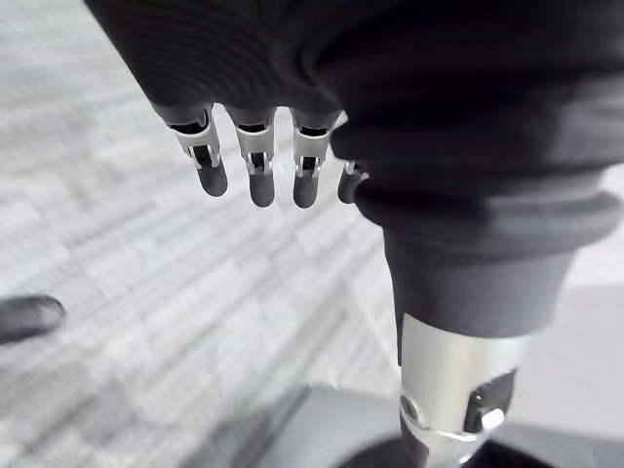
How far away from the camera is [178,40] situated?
6.6cm

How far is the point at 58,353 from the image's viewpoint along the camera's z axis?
451 mm

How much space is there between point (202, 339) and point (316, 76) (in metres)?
0.61

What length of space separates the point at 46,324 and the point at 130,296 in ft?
0.38

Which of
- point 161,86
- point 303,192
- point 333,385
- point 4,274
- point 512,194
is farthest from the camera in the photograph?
point 333,385

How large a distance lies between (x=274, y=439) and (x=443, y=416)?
26.91 inches

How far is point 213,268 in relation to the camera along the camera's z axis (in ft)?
2.06

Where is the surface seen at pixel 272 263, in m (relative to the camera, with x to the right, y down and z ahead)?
(-0.116, 0.049, 0.723)

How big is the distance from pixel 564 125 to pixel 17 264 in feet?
2.08

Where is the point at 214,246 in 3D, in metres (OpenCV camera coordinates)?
(-0.228, 0.006, 0.641)

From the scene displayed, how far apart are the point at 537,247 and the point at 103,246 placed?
62.0 cm

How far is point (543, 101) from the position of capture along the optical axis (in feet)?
0.14

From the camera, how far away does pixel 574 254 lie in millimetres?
63

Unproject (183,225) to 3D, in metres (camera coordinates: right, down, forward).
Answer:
(-0.280, -0.037, 0.609)

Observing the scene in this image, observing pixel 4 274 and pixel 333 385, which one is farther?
pixel 333 385

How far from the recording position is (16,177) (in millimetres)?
459

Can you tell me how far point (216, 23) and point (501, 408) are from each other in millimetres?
122

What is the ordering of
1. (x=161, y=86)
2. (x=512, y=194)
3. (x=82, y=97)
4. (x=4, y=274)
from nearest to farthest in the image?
(x=512, y=194) → (x=161, y=86) → (x=4, y=274) → (x=82, y=97)

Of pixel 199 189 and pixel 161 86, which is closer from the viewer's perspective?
pixel 161 86

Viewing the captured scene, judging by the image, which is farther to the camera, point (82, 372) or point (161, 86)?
point (82, 372)

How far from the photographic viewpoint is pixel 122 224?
1.770 feet

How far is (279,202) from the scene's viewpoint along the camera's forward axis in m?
0.77

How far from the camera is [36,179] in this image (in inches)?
18.71
